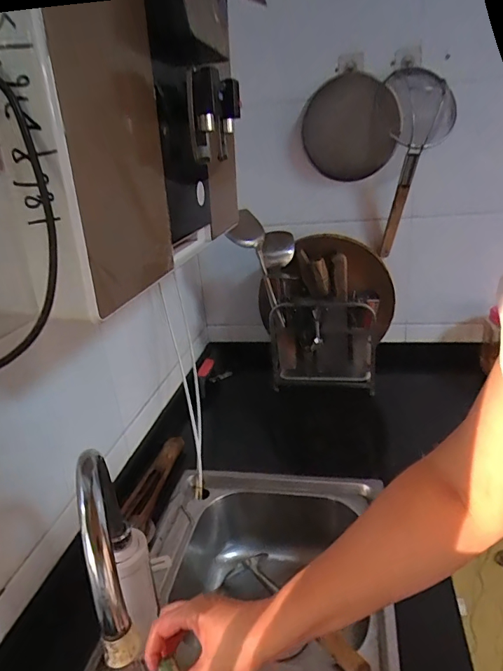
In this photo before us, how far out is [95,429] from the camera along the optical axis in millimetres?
907

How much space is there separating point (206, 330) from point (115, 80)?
906mm

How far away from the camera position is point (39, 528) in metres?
0.621

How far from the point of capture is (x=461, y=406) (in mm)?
1275

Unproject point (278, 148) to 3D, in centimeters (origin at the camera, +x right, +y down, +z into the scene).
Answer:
(6.7, -46.7, 109.7)

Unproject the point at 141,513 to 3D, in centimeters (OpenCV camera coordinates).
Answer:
(-19.3, 31.3, 77.3)

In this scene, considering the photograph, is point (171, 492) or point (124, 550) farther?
point (171, 492)

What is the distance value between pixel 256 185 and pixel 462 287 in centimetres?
60.2

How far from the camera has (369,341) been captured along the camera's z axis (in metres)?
1.072

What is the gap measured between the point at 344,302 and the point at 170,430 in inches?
19.81

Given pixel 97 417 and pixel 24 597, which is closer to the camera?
pixel 24 597

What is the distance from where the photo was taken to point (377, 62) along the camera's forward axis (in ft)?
3.208

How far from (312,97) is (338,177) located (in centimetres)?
19.1

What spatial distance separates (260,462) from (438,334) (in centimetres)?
61.5

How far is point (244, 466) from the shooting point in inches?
49.64

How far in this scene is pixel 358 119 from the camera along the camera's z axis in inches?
39.94

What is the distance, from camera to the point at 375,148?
1.045m

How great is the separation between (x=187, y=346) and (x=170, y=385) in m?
0.132

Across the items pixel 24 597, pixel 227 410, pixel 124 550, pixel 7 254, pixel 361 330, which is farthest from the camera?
pixel 227 410

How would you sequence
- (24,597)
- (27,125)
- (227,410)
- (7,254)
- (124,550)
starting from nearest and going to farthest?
(27,125), (7,254), (124,550), (24,597), (227,410)

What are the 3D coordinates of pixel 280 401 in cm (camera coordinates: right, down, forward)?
(8.6, 19.5, 129.6)

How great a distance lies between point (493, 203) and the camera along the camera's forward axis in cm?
107.9

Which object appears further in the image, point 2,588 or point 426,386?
point 426,386
